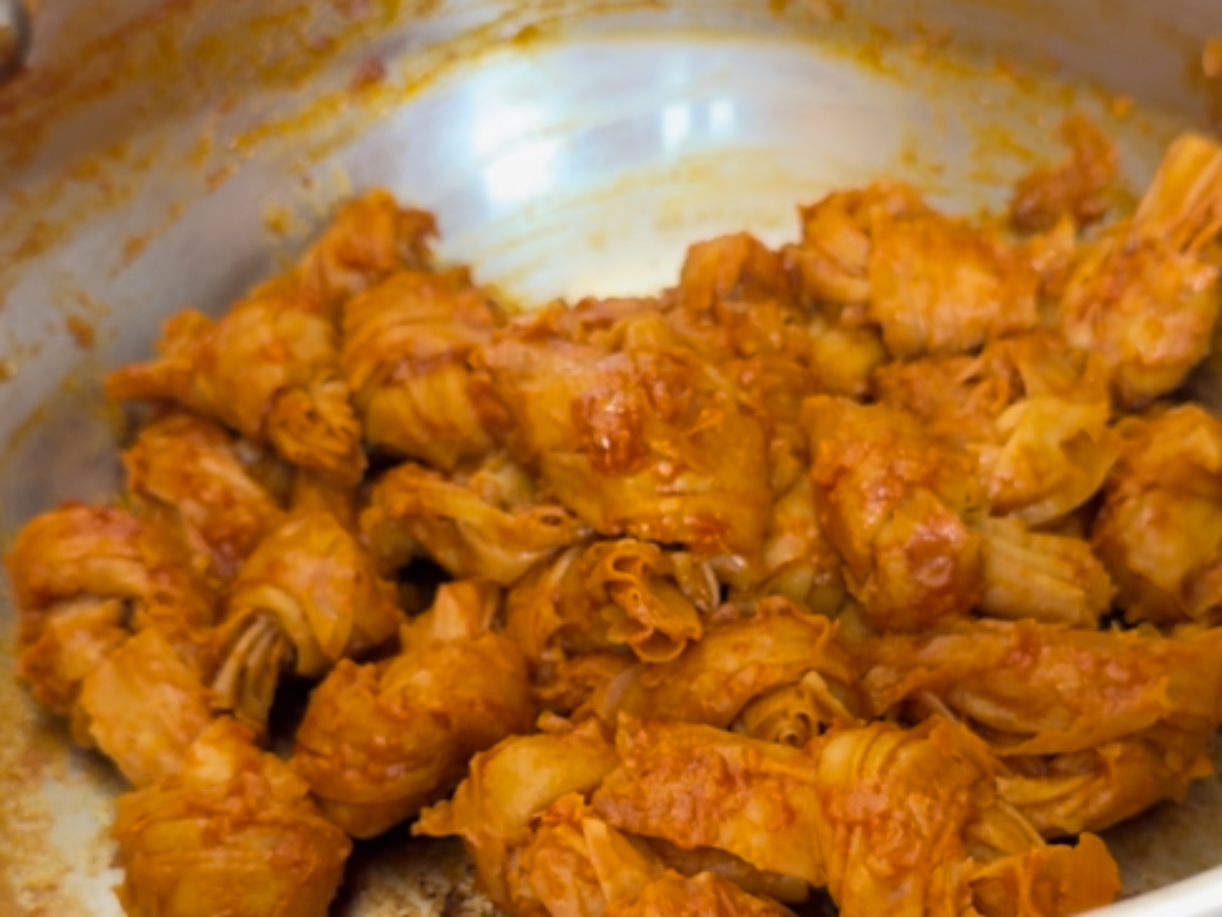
Prompt: So how far away from us is the point at 81,670 in this picture?
Response: 42.3 cm

Prompt: The orange tofu knot at 1070,712 — depth?
Response: 40.3 cm

Prompt: Camera distance of the point at 644,657?
Response: 41.4 cm

Prompt: dist the orange tofu knot at 1070,712 to the point at 644,657?
Response: 7.4 cm

Prompt: distance camera the point at 1190,544
Response: 42.8 cm

